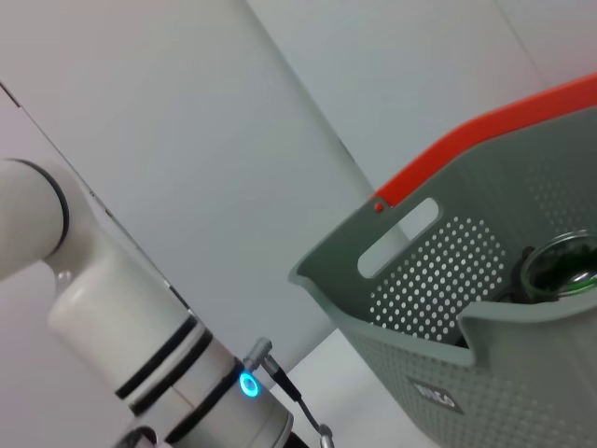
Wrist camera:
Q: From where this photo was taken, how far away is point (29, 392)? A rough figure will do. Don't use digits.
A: seven hundred nine millimetres
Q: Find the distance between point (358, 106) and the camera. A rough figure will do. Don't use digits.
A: seven hundred eighty-seven millimetres
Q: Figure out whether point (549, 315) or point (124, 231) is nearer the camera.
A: point (549, 315)
